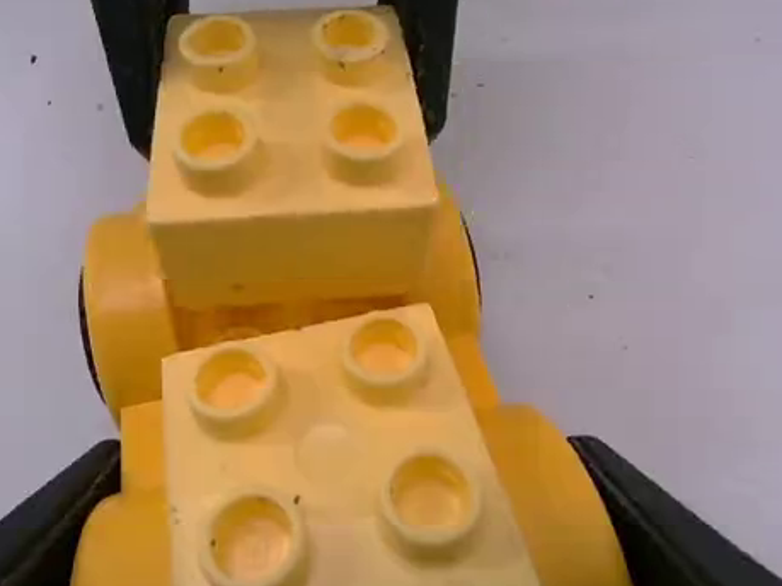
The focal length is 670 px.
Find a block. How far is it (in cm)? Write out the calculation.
Pixel: (338, 501)
Endpoints: (165, 480), (494, 468)
Span in pixels = sqrt((494 - 165)**2 + (480 - 468)**2) = 329 px
True span ~ 3.3 cm
Depth = focal length * true span / span in pixels = 670 * 3.3 / 329 = 6.7 cm
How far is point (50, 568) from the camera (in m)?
0.073
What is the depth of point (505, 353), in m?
0.122
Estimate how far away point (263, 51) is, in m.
0.088
